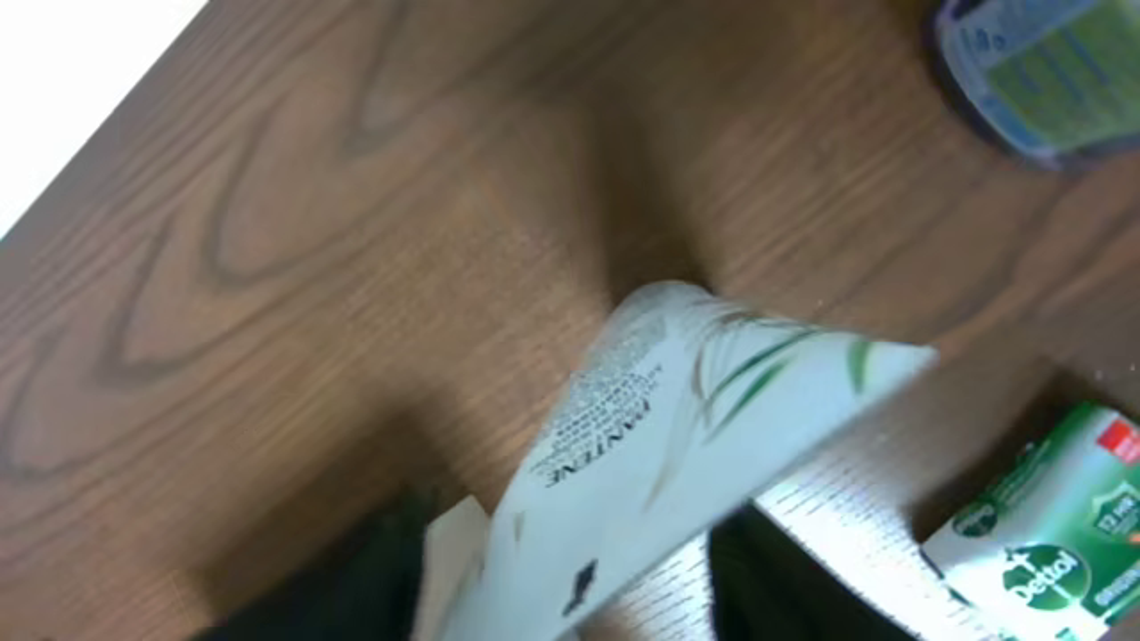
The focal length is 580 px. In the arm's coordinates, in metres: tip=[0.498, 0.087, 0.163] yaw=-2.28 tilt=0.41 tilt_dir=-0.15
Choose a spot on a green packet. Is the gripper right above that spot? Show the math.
Green packet: at (1035, 552)
Going straight down, the gripper lands at: (652, 366)
Offset right in the image ~ 0.140 m
Offset up in the image ~ -0.057 m
Image right, in the arm's axes = (cos(yaw), sin(yaw)) = (cos(-2.28), sin(-2.28)) = (-0.651, -0.759)
Image up, in the arm's axes = (-sin(yaw), cos(yaw)) = (0.759, -0.651)
Move = offset right * image right + offset up * image up = 0.140 * (-0.651, -0.759) + (-0.057) * (0.759, -0.651) = (-0.134, -0.069) m
New position = tip + move = (0.498, 0.087) + (-0.134, -0.069) = (0.364, 0.018) m
Length of the move = sqrt((-0.134)**2 + (-0.069)**2) = 0.151 m
Lined up (within 0.02 m)? 0.151 >= 0.02, so no
